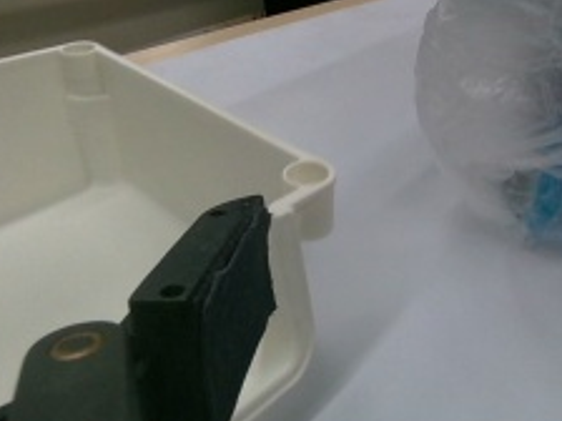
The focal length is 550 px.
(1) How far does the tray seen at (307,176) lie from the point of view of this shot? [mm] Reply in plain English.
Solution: I'd say 202 mm.
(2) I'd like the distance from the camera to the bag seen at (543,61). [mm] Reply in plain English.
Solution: I'd say 183 mm.
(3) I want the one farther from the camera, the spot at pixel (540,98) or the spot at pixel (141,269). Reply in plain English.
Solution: That would be the spot at pixel (141,269).
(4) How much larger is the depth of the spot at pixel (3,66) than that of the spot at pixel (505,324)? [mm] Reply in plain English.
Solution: Looks like 55 mm.
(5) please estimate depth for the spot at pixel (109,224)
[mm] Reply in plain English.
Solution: Estimated at 312 mm.
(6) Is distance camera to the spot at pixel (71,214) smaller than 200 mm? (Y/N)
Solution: N
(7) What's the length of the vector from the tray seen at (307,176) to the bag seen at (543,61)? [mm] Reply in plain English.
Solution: roughly 96 mm
